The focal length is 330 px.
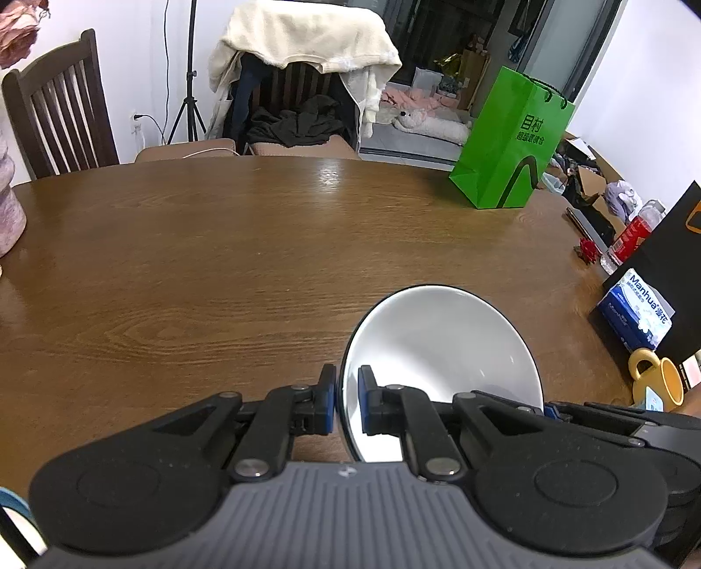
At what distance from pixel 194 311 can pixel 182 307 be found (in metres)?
0.015

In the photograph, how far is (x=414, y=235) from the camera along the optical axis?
19.23 inches

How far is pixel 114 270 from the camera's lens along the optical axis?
333mm

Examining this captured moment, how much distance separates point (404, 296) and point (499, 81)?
1.726 ft

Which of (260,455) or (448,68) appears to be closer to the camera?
(260,455)

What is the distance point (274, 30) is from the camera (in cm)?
82.3

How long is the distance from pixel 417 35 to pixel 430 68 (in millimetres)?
480

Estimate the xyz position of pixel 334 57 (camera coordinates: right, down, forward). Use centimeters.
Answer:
(-4.9, -84.5, 96.9)

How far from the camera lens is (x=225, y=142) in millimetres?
1036

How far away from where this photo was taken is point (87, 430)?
220 mm

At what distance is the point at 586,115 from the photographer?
6.292 ft

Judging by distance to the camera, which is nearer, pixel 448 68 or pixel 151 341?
pixel 151 341

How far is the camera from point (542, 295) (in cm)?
48.2

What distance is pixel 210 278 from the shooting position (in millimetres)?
360

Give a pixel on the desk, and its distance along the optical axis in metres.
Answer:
(218, 262), 0.377 metres

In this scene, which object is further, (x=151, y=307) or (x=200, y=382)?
(x=151, y=307)

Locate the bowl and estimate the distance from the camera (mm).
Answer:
[442, 350], 186 mm

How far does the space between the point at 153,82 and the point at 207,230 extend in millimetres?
1385

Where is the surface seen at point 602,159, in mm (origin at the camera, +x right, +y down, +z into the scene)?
(2174, -1127, 2002)

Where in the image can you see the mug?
[657,378]
